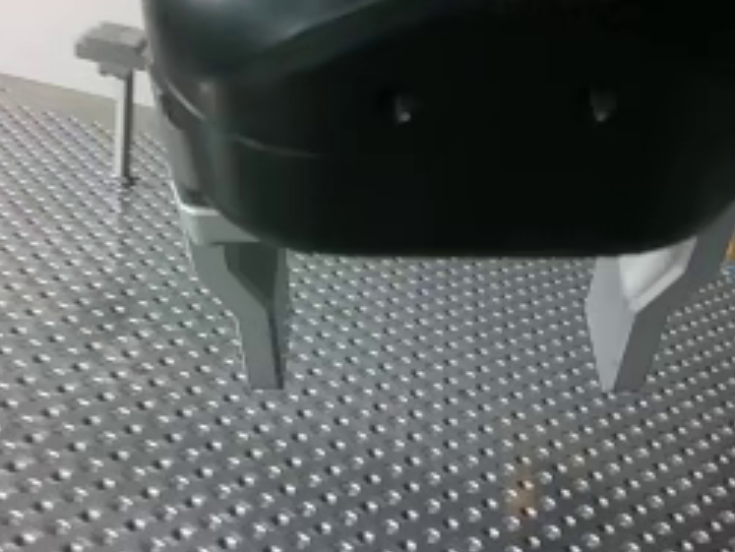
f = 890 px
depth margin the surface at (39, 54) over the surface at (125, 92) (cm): 64.3
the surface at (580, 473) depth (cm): 47.5
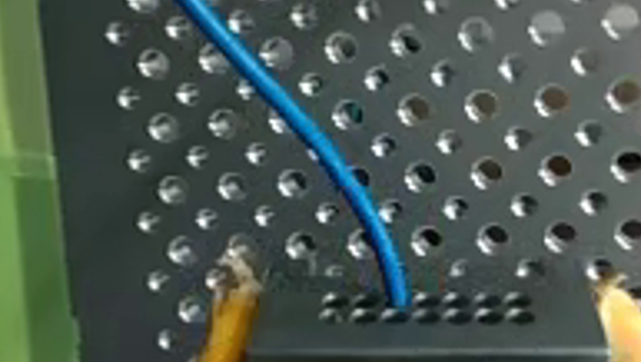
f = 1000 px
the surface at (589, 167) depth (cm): 27.6
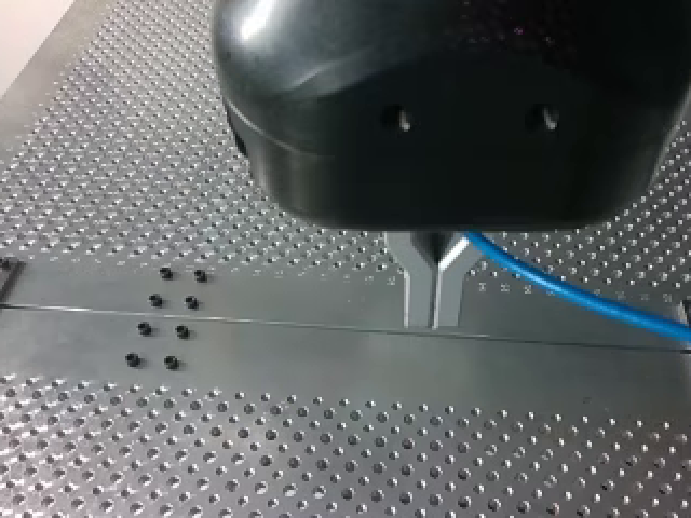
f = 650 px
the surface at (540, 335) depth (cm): 53.2
